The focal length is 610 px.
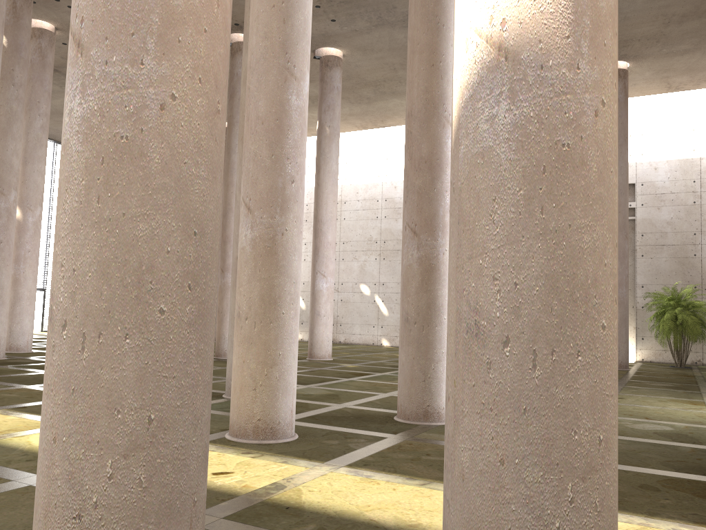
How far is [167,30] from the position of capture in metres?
2.88

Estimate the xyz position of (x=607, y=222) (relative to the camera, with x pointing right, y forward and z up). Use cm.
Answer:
(114, 274, 19)

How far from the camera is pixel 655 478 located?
6.12m

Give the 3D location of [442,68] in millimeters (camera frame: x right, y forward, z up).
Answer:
(1350, 9172, 2943)

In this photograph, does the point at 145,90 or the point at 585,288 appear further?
the point at 145,90

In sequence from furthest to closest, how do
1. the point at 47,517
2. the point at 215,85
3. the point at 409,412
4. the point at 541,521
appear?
the point at 409,412
the point at 215,85
the point at 47,517
the point at 541,521

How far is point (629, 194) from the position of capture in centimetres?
2567

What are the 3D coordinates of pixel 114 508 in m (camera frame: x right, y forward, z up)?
(-1.04, 2.67, -1.06)

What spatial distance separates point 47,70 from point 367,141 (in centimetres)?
1588

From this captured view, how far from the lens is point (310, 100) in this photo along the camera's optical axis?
85.1 ft

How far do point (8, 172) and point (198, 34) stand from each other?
16200 millimetres

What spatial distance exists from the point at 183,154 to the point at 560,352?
1934 mm

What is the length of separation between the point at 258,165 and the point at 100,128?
4.65 metres

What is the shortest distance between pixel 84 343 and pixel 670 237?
2605 centimetres

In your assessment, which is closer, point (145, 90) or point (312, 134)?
point (145, 90)

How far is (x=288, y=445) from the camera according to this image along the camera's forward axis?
23.1 feet

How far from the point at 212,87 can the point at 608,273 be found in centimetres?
208

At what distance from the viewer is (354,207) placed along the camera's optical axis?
1241 inches

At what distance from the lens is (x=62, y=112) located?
28.8 meters

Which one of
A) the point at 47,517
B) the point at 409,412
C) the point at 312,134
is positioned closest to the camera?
the point at 47,517

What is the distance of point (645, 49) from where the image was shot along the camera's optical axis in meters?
20.0

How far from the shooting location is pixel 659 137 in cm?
2516

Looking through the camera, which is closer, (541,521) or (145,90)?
(541,521)
